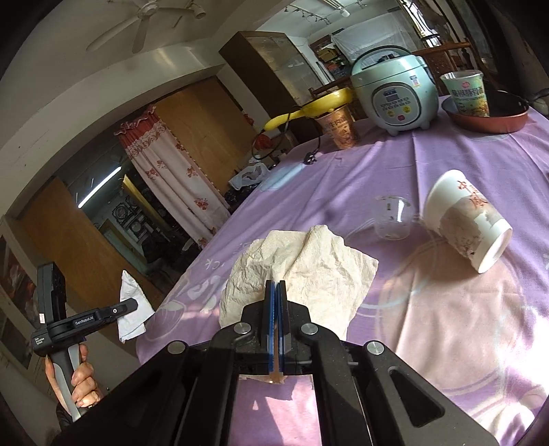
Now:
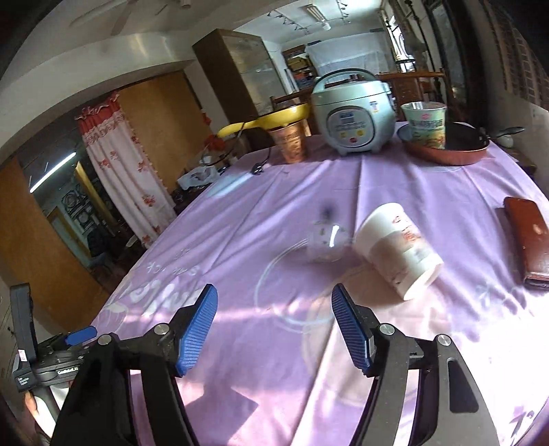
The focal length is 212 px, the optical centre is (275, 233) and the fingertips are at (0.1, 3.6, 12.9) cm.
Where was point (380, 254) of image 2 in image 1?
[450, 224]
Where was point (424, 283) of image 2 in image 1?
[496, 253]
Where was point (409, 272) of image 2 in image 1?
[483, 239]
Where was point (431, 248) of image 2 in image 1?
[499, 214]
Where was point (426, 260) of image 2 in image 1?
[498, 224]
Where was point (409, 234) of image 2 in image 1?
[477, 199]
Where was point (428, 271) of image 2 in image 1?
[500, 237]
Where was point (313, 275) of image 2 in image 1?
[382, 255]
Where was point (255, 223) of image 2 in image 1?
[315, 210]
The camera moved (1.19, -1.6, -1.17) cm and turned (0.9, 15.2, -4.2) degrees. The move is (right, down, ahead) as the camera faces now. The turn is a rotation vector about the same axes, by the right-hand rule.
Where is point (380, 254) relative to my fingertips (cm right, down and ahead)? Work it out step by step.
Match in image 1: (450, 224)
Lens distortion: significant, but it mostly cancels in the depth
Corrected for the turn = (450, 224) rotated by (-0.9, -15.2, 4.2) degrees = (371, 237)
Disparity in y = 237 - 254 = -17 px
Pixels from centre = 237 - 233 = 4 px
Depth = (focal length * move down - pixels from centre * move ahead) / disparity = (212 * (-1.6) - 4 * (-1.17)) / (-17) = (-339.2 - (-4.68)) / (-17) = -334.52 / (-17) = 19.7 cm
Right of the camera ~ 10.7 cm
Down from the camera ~ 2.1 cm
Offset = (right, down, depth) - fingertips = (10.7, 2.1, 19.7) - (0.1, 3.6, 12.9) = (10.6, -1.5, 6.8) cm
If I closed now, would that point be between the fingertips? no
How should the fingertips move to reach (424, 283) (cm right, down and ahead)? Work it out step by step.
Match in image 1: (496, 253)
Lens distortion: too large to triangulate
Depth ~ 15.9 cm
Right of the camera ~ 14.0 cm
Down from the camera ~ 4.7 cm
Offset = (right, down, depth) - fingertips = (14.0, 4.7, 15.9) - (0.1, 3.6, 12.9) = (13.9, 1.1, 3.0) cm
If I closed now, would that point be between the fingertips? no
